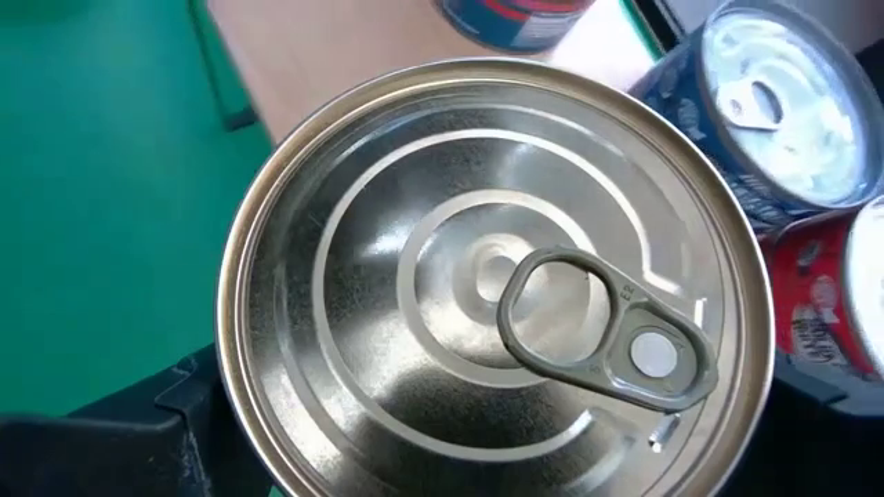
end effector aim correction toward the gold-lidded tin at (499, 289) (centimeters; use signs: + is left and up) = +0.0, +2.0
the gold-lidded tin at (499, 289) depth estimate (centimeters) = 8.2
